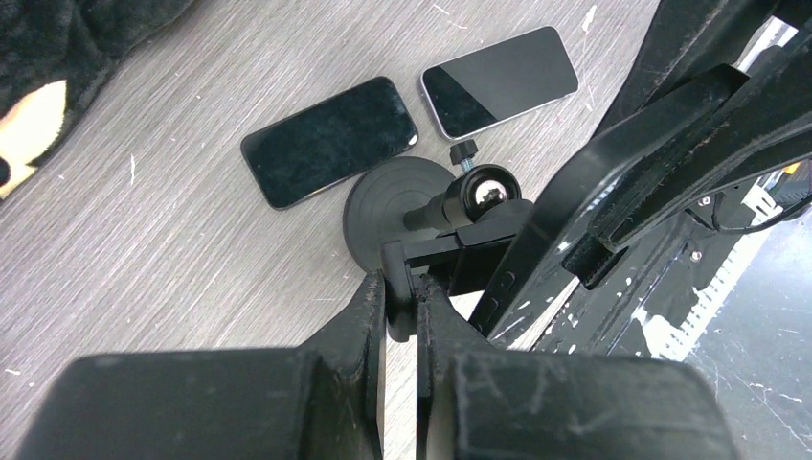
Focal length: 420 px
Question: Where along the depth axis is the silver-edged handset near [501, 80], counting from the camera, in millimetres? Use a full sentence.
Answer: The silver-edged handset near [501, 80] lies at roughly 388mm from the camera.

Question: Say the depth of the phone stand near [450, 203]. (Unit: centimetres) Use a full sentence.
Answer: The distance between the lens and the phone stand near [450, 203] is 18.3cm.

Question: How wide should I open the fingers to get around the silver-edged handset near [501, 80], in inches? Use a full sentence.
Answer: Side to side, the width of the silver-edged handset near [501, 80] is about 2.7in.

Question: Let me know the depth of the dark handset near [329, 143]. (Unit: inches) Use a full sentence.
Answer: From the lens, the dark handset near [329, 143] is about 14.3in away.

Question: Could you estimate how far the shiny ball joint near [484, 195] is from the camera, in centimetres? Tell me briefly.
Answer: The shiny ball joint near [484, 195] sits 16.9cm from the camera.

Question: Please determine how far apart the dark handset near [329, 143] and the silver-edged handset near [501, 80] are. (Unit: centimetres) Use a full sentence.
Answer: The vector from the dark handset near [329, 143] to the silver-edged handset near [501, 80] has a length of 17.1cm.

